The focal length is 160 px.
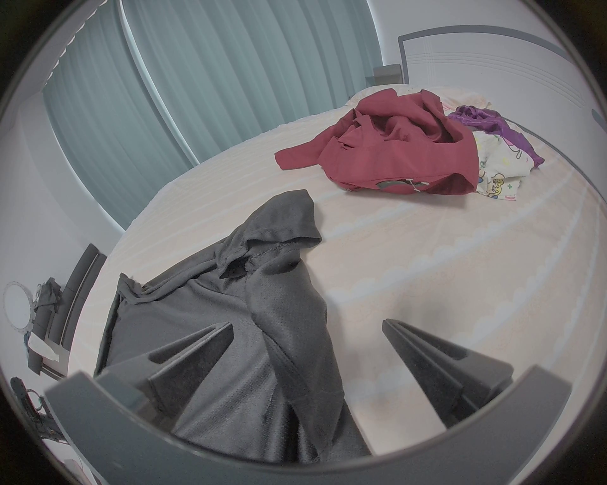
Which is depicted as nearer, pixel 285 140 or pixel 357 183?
pixel 357 183

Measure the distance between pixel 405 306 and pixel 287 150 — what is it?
1.085 ft

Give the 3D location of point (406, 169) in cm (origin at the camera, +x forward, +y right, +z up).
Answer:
(13.8, 10.3, 7.3)

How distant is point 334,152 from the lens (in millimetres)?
242

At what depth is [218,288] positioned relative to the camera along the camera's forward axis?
18.0 centimetres

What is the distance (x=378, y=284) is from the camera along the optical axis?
13.0cm

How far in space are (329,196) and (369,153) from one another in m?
0.084

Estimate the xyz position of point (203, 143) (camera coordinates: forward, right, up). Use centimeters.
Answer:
(113.0, -84.6, 83.8)

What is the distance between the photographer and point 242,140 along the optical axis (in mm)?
1189

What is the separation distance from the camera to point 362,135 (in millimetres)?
195

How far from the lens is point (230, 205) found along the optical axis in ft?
1.052

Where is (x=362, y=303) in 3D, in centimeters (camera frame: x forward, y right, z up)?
(12.4, 4.8, -5.0)

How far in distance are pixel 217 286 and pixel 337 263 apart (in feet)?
0.469

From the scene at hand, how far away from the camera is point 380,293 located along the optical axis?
12.5 cm

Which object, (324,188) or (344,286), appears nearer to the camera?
(344,286)

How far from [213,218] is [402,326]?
34.2 cm

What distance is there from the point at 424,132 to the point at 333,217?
21.5 centimetres

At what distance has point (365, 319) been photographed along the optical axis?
11.6 centimetres

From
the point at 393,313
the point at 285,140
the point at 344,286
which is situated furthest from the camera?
the point at 285,140

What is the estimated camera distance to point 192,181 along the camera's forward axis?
0.652 m

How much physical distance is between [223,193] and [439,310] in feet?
1.483

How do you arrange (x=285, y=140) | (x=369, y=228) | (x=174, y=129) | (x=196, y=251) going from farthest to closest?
(x=174, y=129), (x=285, y=140), (x=196, y=251), (x=369, y=228)
